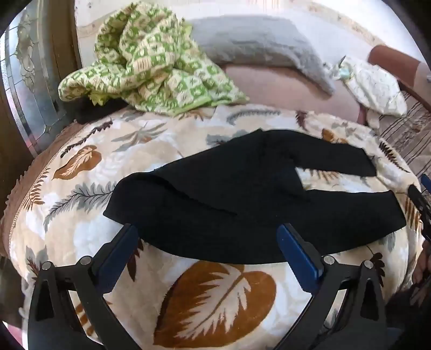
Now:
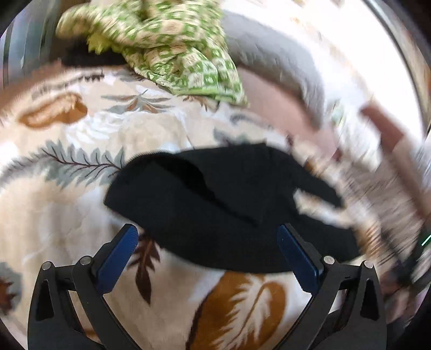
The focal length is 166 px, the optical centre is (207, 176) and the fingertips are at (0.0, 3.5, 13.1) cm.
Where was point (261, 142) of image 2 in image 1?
[255, 130]
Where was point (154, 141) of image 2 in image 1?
[142, 166]
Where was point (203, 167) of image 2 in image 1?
[174, 175]
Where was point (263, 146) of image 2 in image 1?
[258, 133]
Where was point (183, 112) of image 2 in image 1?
[171, 132]
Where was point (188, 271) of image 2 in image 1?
[165, 258]
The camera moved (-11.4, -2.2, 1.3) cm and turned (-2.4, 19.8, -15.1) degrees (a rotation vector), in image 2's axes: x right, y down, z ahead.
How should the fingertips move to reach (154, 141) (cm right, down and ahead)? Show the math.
In image 1: (142, 166)
Lens distortion: small
Corrected for the turn = (142, 166) rotated by (2.4, -19.8, 15.1) degrees = (70, 127)
Parallax in x = 70 − 154 = -84 px
Pixels from centre = 70 − 207 = -137 px
Depth = (focal length × move right − pixels from centre × move ahead) ÷ parallax = (166 × (-11.4) − (-137) × 1.3) ÷ (-84) = (-1892.4 − (-178.1)) ÷ (-84) = -1714.3 ÷ (-84) = 20.4 cm
Right of the camera ≈ -6.8 cm
Down from the camera ≈ -4.5 cm
From the fingertips = (right, down, depth) − fingertips = (-6.8, -4.5, 20.4) − (0.0, 3.5, 13.1) = (-6.8, -8.0, 7.3) cm
Would closing now pinch that exact spot? no
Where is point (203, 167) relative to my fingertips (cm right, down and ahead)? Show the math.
In image 1: (174, 175)
Lens distortion: small
Corrected for the turn = (174, 175) rotated by (2.4, -19.8, 15.1) degrees = (110, 149)
Parallax in x = 110 − 203 = -93 px
Pixels from centre = 110 − 207 = -97 px
Depth = (focal length × move right − pixels from centre × move ahead) ÷ parallax = (166 × (-11.4) − (-97) × 1.3) ÷ (-93) = (-1892.4 − (-126.1)) ÷ (-93) = -1766.3 ÷ (-93) = 19.0 cm
Right of the camera = (x − centre x) × depth ÷ focal length = (203 − 207) × 19.0 ÷ 166 = -0.5 cm
Down from the camera = (y − centre y) × depth ÷ focal length = (167 − 176) × 19.0 ÷ 166 = -1.0 cm
From the fingertips = (right, down, depth) − fingertips = (-0.5, -1.0, 19.0) − (0.0, 3.5, 13.1) = (-0.5, -4.5, 5.9) cm
Would closing now pinch that exact spot? no
